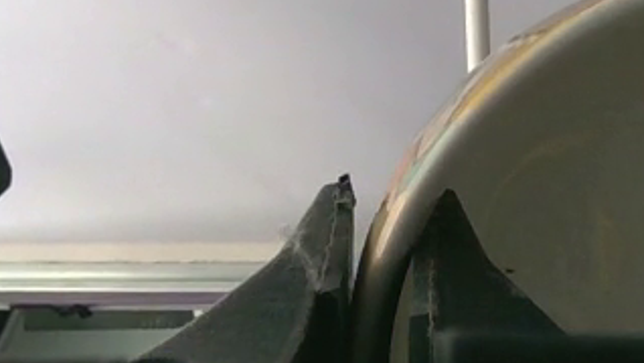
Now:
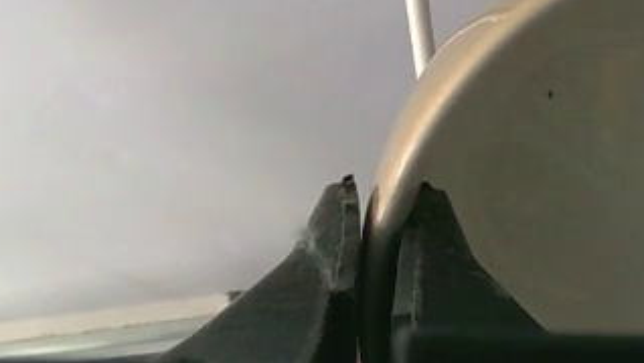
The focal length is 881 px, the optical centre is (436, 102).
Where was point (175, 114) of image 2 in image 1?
[250, 71]
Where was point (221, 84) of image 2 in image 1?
[299, 47]
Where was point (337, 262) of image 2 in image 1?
on the gripper
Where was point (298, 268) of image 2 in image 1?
on the gripper
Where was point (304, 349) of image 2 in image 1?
on the gripper
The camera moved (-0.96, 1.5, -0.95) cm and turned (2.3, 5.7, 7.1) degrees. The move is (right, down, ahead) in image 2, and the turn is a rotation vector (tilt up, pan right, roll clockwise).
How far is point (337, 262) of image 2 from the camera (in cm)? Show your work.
Match in image 1: it moves with the camera, so can't triangulate
Depth: about 10.4 cm
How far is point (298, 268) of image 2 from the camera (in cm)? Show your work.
Match in image 1: it moves with the camera, so can't triangulate
Depth: about 10.3 cm
